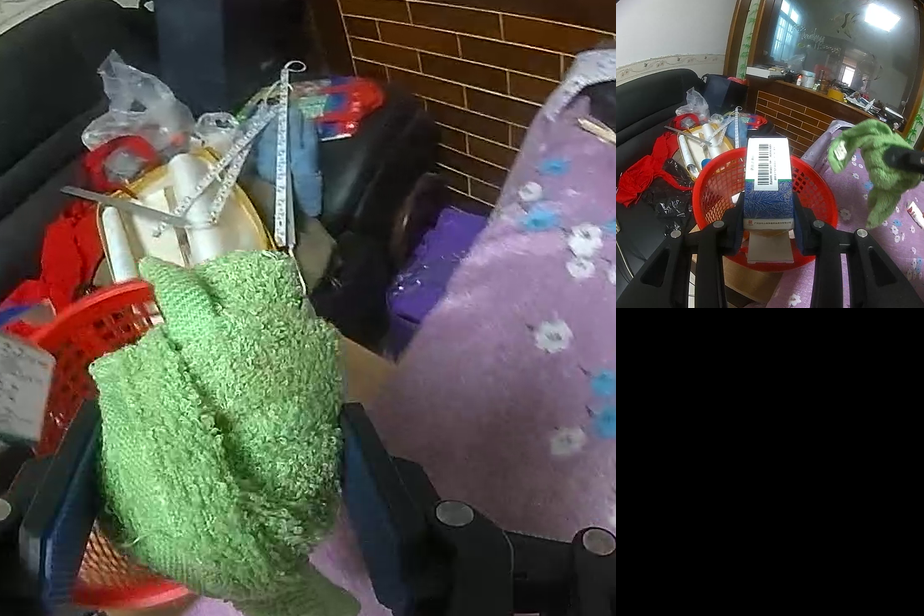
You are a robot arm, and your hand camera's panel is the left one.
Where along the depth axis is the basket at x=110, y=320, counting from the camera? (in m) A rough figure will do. Around 0.33 m.
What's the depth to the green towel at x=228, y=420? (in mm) The camera is 104 mm from the green towel at x=228, y=420.
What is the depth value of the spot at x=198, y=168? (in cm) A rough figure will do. Depth: 85 cm.
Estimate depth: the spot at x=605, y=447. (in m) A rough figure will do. The camera is 0.23 m from the spot at x=605, y=447.
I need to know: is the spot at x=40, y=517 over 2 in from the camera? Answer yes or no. Yes.
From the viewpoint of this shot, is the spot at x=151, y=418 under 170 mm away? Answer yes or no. Yes.
